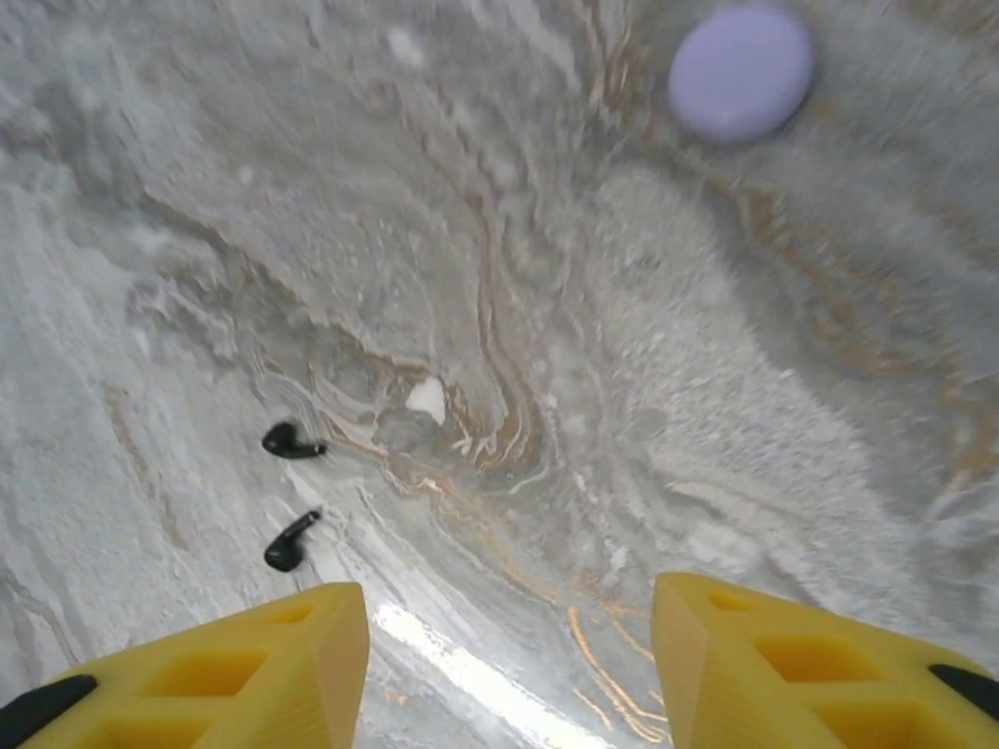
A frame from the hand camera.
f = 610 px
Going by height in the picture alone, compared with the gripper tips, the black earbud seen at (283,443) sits higher.
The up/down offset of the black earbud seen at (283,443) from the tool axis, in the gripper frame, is 8.6 centimeters down.
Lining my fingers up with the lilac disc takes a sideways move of 8.5 centimeters right.
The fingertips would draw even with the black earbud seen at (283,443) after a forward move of 17.9 centimeters.
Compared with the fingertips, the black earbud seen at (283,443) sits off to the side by 10.7 centimeters left.
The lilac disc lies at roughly 21.5 centimeters from the camera.
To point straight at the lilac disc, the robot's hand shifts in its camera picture up.
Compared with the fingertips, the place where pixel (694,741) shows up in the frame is lower.
